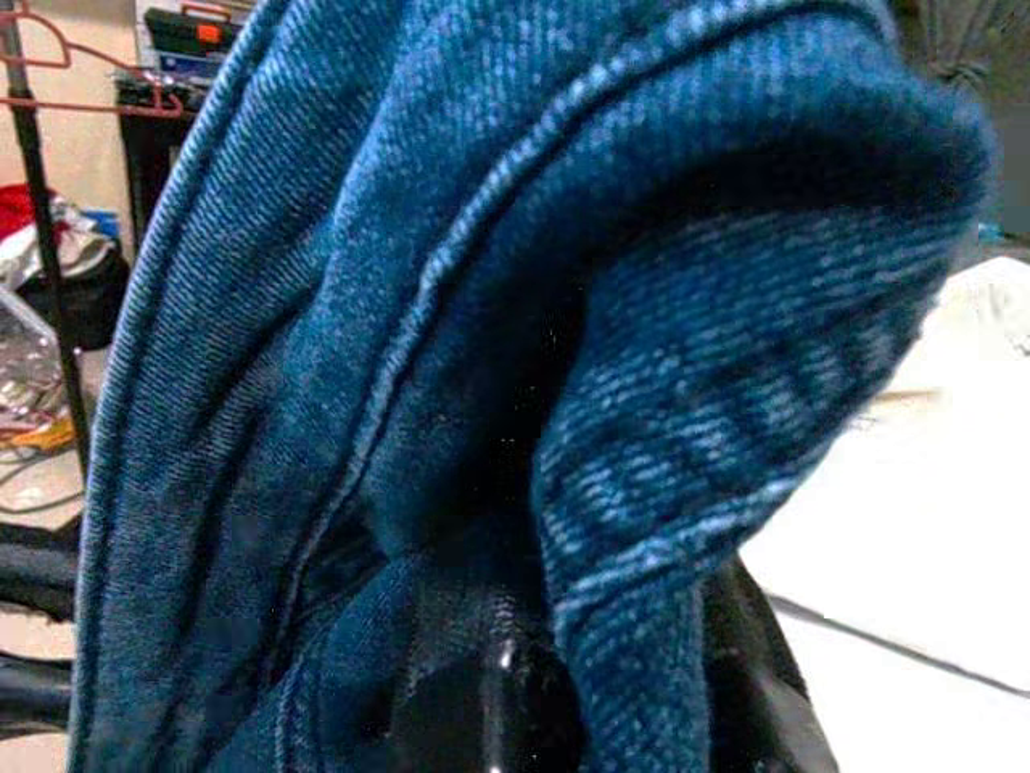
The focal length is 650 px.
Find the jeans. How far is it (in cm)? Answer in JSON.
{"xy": [485, 321], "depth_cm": 5.9}
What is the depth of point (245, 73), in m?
0.060
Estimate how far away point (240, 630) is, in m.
0.098
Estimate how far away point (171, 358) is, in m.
0.072
